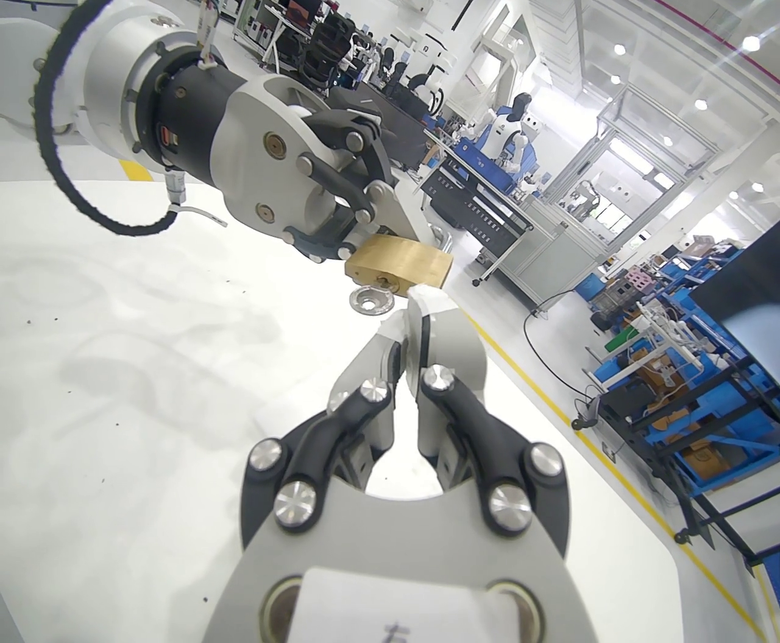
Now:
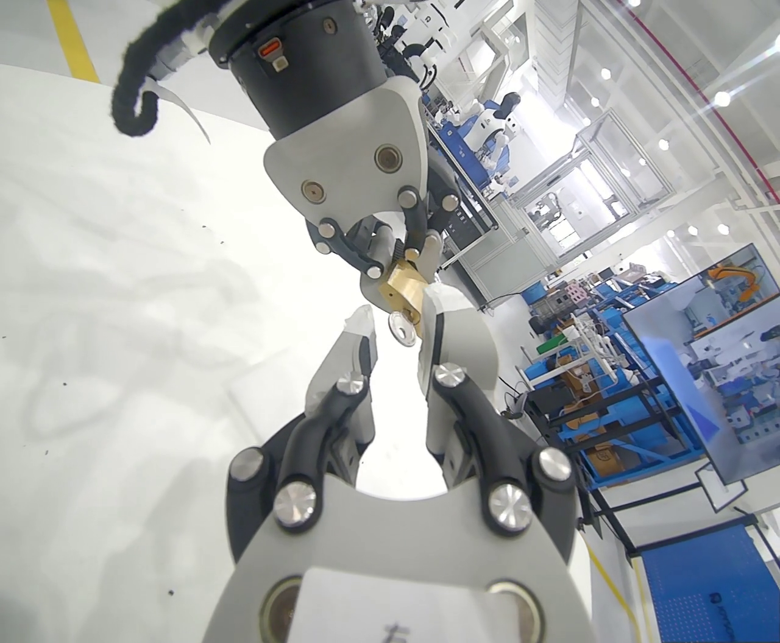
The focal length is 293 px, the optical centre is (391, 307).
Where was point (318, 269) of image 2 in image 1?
[333, 300]
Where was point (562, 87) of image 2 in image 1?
[577, 74]
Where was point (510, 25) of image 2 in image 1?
[510, 30]
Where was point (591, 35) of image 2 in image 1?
[595, 16]
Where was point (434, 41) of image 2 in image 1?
[435, 67]
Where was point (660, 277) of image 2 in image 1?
[731, 245]
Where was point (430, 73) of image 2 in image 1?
[438, 97]
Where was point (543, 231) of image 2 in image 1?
[585, 220]
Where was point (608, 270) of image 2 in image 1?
[672, 248]
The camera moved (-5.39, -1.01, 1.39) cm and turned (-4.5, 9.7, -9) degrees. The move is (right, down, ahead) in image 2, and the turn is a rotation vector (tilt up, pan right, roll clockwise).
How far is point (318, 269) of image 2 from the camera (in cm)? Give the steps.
In image 1: (333, 300)
Lens distortion: small
Corrected for the turn = (333, 300) rotated by (4.5, -9.7, 9) degrees = (283, 262)
Disparity in x = 283 - 318 = -35 px
Pixels from centre = 283 - 391 = -108 px
Depth = (focal length * move right - pixels from centre * move ahead) / disparity = (293 * (-5.39) - (-108) * 1.39) / (-35) = (-1579.27 - (-150.12)) / (-35) = -1429.15 / (-35) = 40.8 cm
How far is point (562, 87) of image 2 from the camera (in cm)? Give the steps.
In image 1: (577, 74)
Lens distortion: too large to triangulate
Depth: about 520.1 cm
